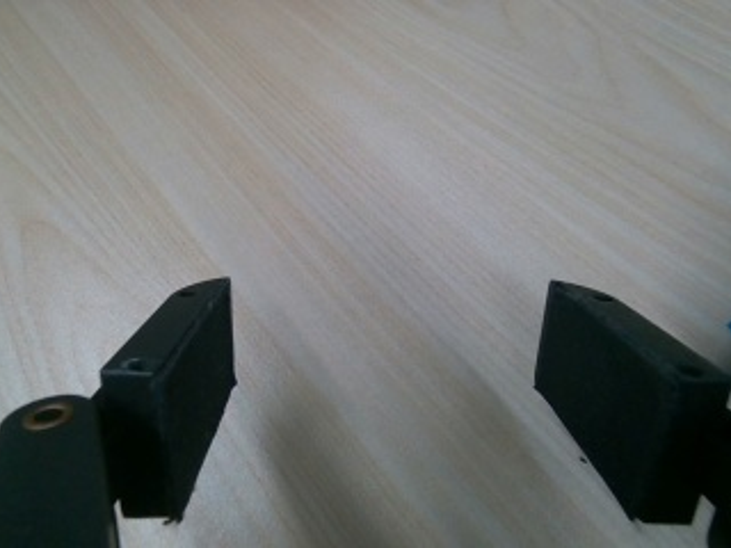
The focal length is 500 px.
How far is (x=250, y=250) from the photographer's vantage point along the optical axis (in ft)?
0.447

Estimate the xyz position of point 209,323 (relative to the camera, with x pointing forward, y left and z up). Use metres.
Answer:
(0.083, 0.027, -0.008)

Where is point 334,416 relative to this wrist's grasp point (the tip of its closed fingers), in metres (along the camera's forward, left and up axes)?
(0.003, 0.010, -0.025)

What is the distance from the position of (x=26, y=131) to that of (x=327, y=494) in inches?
5.98

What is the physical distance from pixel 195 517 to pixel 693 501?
9.2cm

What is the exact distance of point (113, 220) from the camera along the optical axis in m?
0.142

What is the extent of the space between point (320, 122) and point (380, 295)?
0.063 m

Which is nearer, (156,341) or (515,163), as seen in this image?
(156,341)

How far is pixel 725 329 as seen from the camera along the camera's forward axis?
0.123m

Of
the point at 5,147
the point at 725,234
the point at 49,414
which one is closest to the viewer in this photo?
the point at 49,414

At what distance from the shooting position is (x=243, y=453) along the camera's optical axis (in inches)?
4.40

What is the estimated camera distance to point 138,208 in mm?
143

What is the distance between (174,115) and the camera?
160 millimetres

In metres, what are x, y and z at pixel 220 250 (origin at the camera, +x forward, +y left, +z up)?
(0.136, 0.041, 0.007)

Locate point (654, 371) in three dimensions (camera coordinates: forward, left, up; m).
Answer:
(0.069, -0.039, -0.013)

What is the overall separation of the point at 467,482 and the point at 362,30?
0.150 meters

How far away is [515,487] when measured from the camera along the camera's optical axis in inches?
4.25

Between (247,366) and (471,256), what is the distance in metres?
0.065

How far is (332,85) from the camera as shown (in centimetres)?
16.4

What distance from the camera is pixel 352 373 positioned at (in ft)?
0.393

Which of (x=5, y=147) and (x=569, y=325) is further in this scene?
(x=5, y=147)

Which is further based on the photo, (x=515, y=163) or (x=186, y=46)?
(x=186, y=46)

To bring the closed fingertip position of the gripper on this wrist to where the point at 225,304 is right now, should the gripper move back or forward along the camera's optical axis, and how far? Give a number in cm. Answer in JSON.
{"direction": "back", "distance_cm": 2.0}

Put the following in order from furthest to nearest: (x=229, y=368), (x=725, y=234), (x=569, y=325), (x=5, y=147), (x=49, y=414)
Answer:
1. (x=5, y=147)
2. (x=725, y=234)
3. (x=229, y=368)
4. (x=569, y=325)
5. (x=49, y=414)

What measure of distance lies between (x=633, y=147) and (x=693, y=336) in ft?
0.192

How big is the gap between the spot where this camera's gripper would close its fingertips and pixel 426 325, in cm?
1.8

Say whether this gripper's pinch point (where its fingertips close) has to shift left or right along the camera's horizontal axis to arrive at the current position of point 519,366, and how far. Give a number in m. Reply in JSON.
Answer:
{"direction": "right", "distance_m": 0.034}
